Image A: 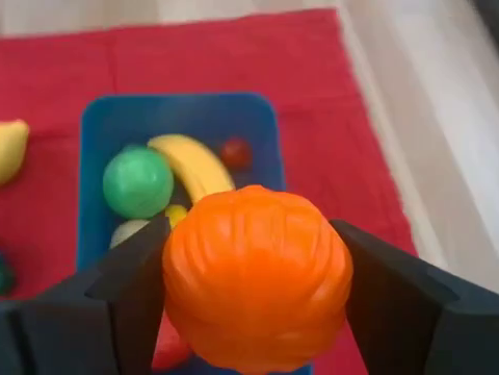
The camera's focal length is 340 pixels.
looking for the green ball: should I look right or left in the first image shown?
Left.
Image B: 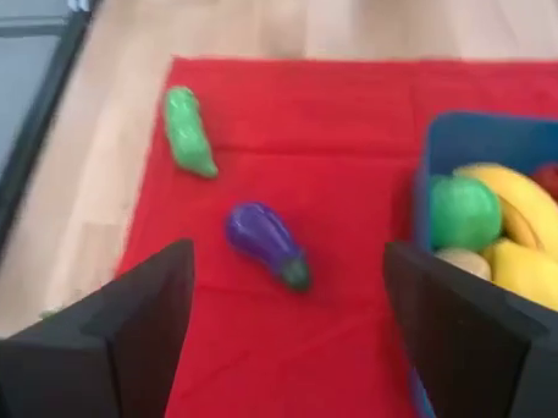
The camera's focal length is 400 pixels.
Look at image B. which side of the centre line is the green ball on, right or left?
Right.
